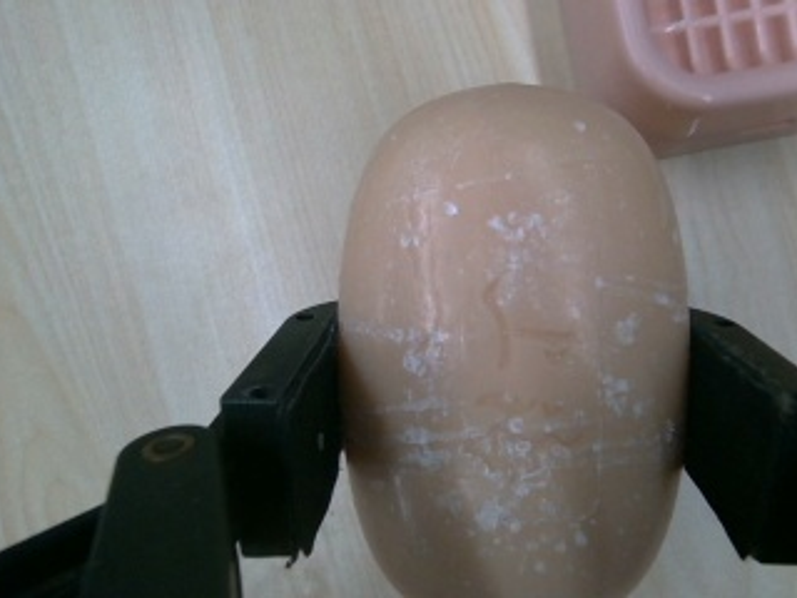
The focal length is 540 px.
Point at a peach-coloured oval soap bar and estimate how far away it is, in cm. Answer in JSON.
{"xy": [514, 310], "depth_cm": 7.1}
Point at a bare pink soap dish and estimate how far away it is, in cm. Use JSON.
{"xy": [723, 71], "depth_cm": 12.3}
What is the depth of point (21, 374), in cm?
14.9
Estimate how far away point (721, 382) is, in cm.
7.7
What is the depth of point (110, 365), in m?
0.15
